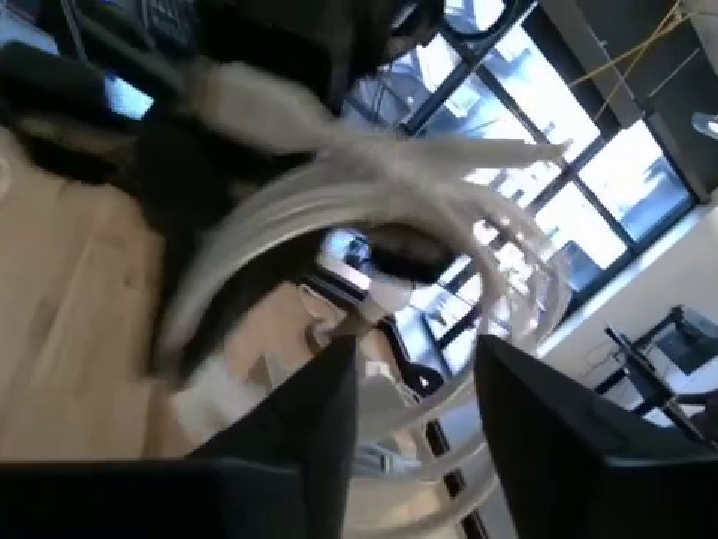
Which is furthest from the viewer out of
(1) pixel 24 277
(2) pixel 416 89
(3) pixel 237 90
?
(2) pixel 416 89

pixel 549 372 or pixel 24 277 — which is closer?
pixel 549 372

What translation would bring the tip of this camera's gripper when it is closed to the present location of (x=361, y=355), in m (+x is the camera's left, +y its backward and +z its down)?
(0.011, -0.598, 0.106)

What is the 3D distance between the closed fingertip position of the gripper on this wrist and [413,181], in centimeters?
6.9

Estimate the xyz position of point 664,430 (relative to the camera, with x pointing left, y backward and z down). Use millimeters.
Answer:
(-40, -62, 21)

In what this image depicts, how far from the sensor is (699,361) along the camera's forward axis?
3.054 m

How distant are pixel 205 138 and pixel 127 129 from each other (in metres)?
0.038

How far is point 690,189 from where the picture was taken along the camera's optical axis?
4327mm

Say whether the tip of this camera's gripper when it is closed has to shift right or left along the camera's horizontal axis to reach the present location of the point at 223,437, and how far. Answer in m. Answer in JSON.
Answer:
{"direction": "left", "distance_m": 0.033}

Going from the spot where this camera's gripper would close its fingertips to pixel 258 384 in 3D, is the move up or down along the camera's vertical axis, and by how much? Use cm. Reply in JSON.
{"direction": "down", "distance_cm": 8.2}

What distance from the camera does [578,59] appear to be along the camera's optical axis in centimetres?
378.1

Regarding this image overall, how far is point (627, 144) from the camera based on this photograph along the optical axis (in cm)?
414.7

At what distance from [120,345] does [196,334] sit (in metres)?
0.324

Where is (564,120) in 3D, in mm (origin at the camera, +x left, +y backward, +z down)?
(-1738, -4025, -1258)

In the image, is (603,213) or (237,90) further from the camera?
(603,213)

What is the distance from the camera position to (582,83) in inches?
151.96

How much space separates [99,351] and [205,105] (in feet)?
1.090

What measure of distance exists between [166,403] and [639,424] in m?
0.429

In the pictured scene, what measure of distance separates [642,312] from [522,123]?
2158 millimetres

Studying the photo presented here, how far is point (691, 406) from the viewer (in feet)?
10.115

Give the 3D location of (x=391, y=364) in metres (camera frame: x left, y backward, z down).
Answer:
(-0.054, -0.799, 0.156)

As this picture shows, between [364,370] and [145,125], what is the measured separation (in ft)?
1.692

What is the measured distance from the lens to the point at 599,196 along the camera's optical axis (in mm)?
4364

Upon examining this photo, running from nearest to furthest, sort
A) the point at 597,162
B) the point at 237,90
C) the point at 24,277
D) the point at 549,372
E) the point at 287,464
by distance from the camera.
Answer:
1. the point at 287,464
2. the point at 549,372
3. the point at 237,90
4. the point at 24,277
5. the point at 597,162

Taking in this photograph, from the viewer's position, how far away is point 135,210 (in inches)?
24.30

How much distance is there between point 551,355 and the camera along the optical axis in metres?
4.783

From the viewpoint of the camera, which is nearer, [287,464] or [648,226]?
[287,464]
